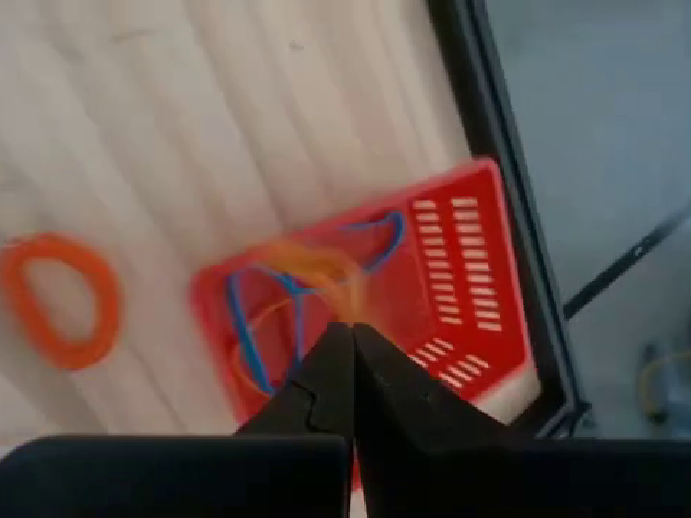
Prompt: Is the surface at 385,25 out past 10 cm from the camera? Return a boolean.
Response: true

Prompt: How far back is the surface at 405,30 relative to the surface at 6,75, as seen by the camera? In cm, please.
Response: Estimated 9.5 cm.

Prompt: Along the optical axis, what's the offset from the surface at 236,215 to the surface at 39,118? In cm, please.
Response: That's about -4.6 cm.

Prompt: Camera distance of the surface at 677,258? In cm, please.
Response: 213.4 cm from the camera.

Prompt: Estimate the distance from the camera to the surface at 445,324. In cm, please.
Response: Close to 28.3 cm.

